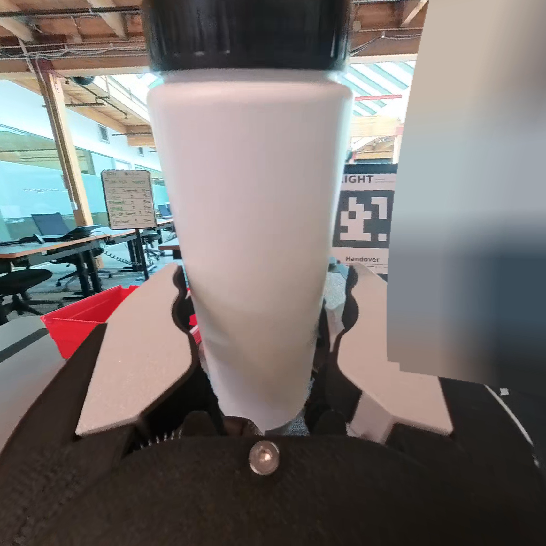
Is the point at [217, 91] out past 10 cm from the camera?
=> No.
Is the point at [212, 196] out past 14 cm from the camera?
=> No.
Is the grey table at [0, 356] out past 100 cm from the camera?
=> No.
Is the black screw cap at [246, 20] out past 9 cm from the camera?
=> No.
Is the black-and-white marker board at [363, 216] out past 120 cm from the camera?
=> No.
